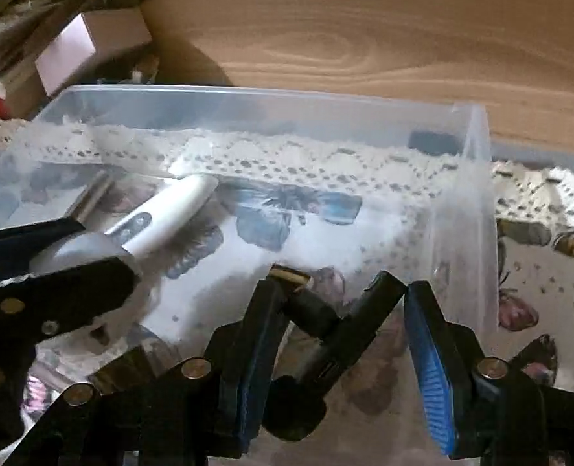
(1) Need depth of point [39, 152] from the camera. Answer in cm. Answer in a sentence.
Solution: I'd say 22.1 cm.
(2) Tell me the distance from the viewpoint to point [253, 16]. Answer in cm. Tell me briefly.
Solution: Depth: 25.9 cm.
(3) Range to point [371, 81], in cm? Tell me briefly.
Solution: 27.2 cm, roughly.
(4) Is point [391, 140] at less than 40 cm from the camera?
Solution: yes
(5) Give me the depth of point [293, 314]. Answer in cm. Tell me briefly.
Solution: 12.4 cm.
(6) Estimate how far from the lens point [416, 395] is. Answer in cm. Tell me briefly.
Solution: Approximately 15.6 cm.
